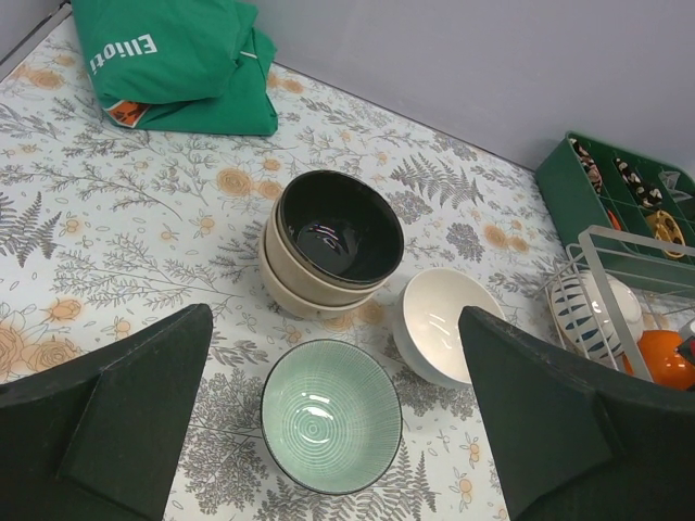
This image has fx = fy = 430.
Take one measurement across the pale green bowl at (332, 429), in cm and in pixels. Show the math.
True size: about 11.1 cm
Edge pixels: (331, 340), (331, 494)
Size in the image = 494 - 340 = 154 px
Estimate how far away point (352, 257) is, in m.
0.391
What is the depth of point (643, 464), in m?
0.061
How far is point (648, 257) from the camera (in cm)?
55.4
